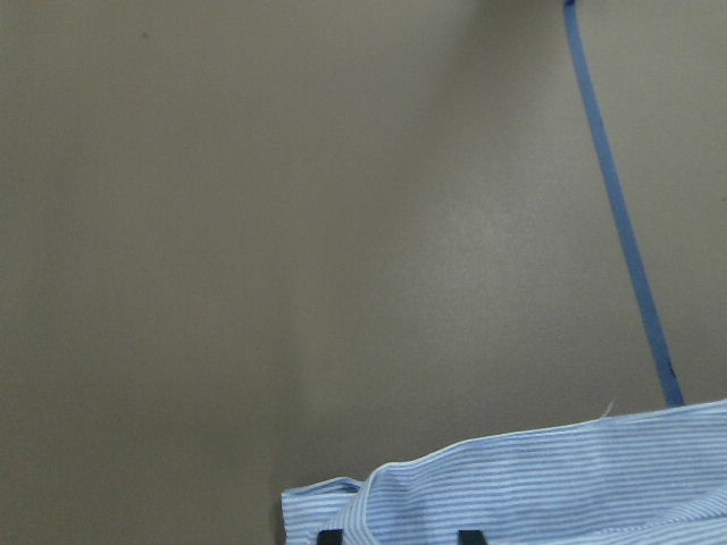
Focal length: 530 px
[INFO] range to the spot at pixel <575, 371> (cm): 26.7
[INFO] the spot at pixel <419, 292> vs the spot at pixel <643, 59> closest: spot at pixel <419, 292>
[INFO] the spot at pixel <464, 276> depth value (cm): 27.9
